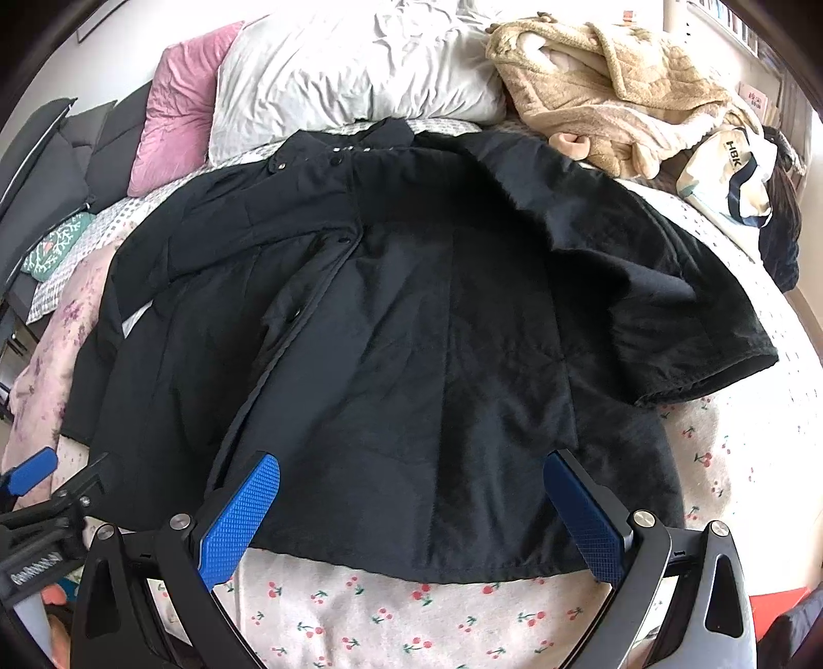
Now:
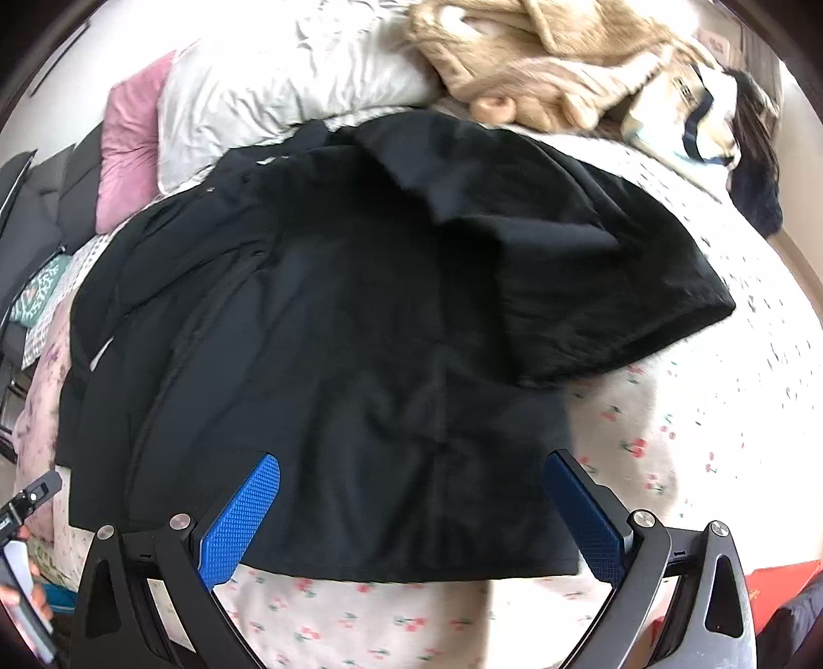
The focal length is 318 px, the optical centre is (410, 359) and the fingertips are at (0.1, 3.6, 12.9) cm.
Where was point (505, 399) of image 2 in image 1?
[624, 413]
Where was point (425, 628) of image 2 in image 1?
[544, 621]
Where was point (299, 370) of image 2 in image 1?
[421, 369]
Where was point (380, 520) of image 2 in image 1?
[523, 519]
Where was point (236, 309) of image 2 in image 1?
[338, 294]
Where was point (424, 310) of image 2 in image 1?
[542, 327]
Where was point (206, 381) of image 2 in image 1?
[315, 367]
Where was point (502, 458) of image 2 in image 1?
[628, 462]
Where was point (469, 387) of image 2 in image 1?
[593, 401]
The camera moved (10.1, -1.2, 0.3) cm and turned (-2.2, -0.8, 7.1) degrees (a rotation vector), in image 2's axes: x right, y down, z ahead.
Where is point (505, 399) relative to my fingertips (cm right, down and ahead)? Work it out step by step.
Same point in image 1: (624, 413)
Lens distortion: too large to triangulate
Estimated depth ≈ 18.5 cm
Right of the camera ≈ 5.7 cm
Down from the camera ≈ 2.4 cm
From the fingertips = (right, down, depth) - fingertips = (5.7, 2.4, 18.5) - (0.1, 3.6, 12.9) = (5.6, -1.2, 5.6) cm
If I closed now, would that point be between the fingertips? no
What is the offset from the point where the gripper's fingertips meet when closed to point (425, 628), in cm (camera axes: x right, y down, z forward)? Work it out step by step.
Same point in image 1: (544, 621)
Lens distortion: too large to triangulate
Estimated depth ≈ 14.4 cm
Right of the camera ≈ 0.9 cm
Down from the camera ≈ 16.6 cm
From the fingertips = (right, down, depth) - fingertips = (0.9, 16.6, 14.4) - (0.1, 3.6, 12.9) = (0.8, 13.0, 1.5) cm
If I closed now, would that point be between the fingertips? no
